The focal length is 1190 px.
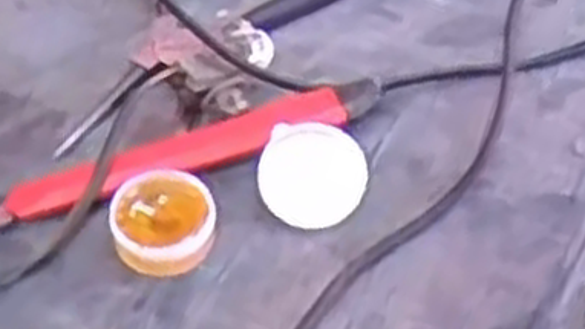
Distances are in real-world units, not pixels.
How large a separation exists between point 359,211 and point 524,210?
0.052 meters

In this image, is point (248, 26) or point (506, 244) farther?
point (248, 26)

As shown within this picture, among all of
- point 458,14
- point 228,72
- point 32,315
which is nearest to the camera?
point 32,315

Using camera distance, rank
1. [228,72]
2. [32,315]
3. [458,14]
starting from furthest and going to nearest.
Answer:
[458,14] → [228,72] → [32,315]

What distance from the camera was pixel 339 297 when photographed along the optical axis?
1.189 feet

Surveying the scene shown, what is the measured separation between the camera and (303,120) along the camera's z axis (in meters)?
0.397

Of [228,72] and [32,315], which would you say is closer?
[32,315]

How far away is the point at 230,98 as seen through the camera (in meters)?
0.406

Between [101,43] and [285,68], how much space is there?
2.80 inches

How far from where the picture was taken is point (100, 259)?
38.0 centimetres

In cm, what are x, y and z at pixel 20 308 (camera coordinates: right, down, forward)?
(-8.5, 4.5, 36.5)

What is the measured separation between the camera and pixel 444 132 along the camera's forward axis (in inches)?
16.31

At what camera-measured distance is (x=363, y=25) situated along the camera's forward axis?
0.444 m

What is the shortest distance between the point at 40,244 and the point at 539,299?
15.6 centimetres

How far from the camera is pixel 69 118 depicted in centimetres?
41.3

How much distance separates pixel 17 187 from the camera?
38.9 cm

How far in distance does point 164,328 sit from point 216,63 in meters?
0.097

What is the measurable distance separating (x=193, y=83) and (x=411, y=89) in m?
0.077

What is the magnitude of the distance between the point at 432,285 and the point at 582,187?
67 mm

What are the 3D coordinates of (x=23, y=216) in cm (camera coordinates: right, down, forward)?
(-8.8, 1.7, 38.2)

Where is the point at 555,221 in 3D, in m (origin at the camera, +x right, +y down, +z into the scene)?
(0.081, 0.018, 0.381)

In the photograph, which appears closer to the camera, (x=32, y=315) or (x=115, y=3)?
(x=32, y=315)

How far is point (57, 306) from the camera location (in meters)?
0.366
